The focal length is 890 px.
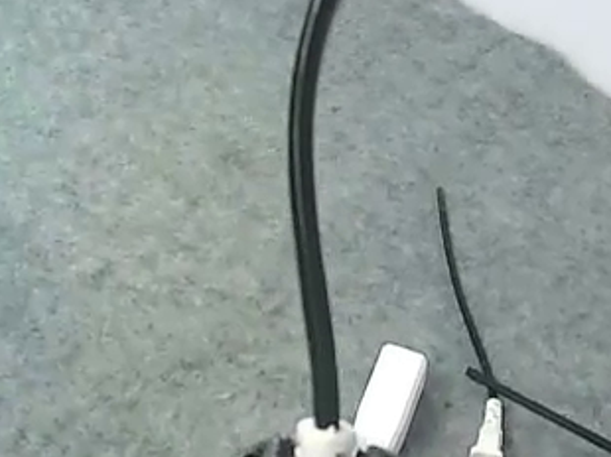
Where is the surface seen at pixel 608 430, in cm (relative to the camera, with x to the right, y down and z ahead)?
(13.9, 9.2, 39.3)

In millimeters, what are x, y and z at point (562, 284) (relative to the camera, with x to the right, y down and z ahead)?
(131, 28, 443)

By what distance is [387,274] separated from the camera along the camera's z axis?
449 mm

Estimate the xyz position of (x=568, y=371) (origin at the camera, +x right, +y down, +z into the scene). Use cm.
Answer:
(12.6, 6.8, 41.3)

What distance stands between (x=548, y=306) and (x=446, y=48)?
192mm

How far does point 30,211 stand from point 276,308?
141mm

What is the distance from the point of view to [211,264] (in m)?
0.455

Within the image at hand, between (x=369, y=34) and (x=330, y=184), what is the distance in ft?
0.405

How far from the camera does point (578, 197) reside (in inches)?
18.80

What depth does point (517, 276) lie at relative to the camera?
44.7 cm

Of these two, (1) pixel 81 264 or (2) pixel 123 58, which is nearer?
(1) pixel 81 264

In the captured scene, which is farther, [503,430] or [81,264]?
[81,264]

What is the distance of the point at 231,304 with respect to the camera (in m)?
0.440

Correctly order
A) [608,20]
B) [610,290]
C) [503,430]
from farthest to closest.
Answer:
[608,20]
[610,290]
[503,430]

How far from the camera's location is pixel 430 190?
1.583 ft

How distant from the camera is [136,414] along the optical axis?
1.328ft

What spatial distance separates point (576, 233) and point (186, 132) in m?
0.222

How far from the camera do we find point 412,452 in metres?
0.390

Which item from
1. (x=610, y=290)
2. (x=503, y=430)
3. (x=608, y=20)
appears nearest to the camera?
(x=503, y=430)

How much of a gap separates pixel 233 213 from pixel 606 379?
0.208 m

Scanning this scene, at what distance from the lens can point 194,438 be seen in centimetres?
39.7

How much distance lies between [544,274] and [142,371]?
0.205m

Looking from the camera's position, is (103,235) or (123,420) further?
(103,235)
